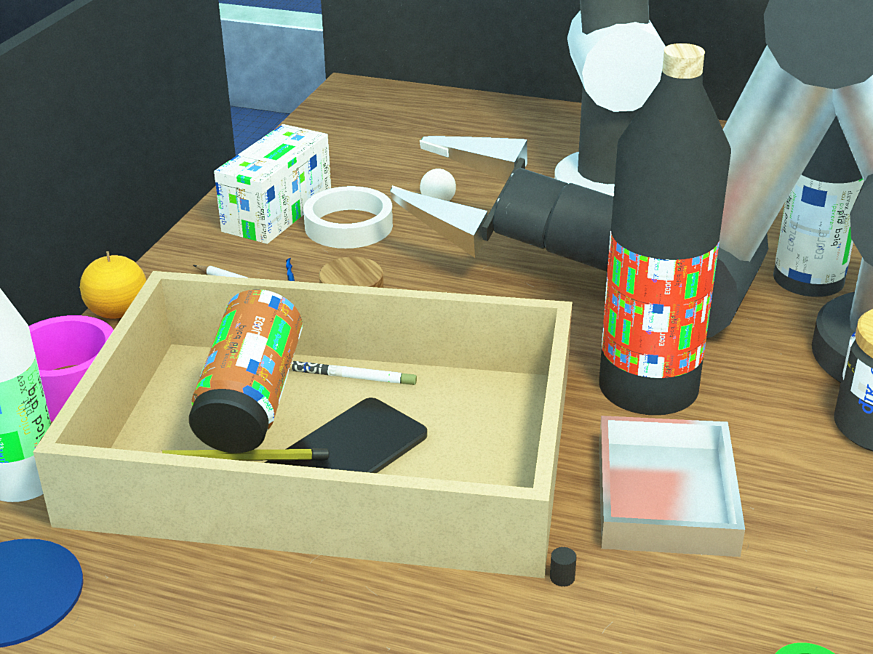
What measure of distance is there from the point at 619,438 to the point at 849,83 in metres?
0.33

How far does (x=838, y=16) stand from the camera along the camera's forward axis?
3.083 ft

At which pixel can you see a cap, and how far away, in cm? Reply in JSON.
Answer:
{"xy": [563, 566], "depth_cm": 88.7}

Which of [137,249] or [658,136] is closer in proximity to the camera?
[658,136]

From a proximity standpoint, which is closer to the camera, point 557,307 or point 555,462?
point 555,462

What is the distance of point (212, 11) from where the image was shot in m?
1.72

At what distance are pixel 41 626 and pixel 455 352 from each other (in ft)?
1.39

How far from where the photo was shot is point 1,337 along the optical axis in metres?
0.91

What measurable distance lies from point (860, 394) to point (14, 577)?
2.195ft

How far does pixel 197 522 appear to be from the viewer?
36.56 inches

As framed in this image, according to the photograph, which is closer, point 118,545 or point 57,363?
point 118,545

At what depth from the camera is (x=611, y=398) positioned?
42.46 inches

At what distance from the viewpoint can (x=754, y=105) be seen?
103.4 cm

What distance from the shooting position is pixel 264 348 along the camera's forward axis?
971 mm

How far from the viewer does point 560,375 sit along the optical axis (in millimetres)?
987

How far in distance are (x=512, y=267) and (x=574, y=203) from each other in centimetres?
12.1

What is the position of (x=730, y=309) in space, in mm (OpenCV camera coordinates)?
(266, -16, 1121)

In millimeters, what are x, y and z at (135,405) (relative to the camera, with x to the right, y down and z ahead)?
(-262, 68, 1078)
